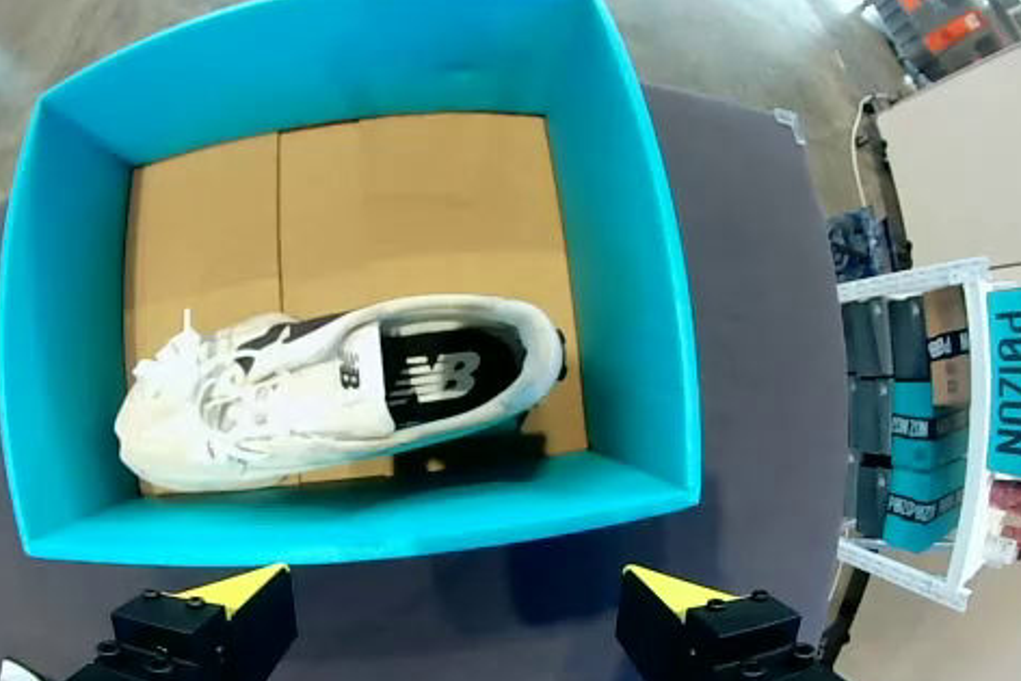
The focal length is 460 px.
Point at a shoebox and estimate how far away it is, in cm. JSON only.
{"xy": [282, 70], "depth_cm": 22.3}
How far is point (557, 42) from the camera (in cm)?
22.1
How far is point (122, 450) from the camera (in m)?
0.241
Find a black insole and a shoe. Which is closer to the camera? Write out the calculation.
Black insole: pixel (444, 372), depth ≈ 26.7 cm
Shoe: pixel (252, 405), depth ≈ 21.7 cm
Depths: 21.7 < 26.7
Closer to the camera: shoe
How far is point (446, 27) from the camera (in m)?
0.206
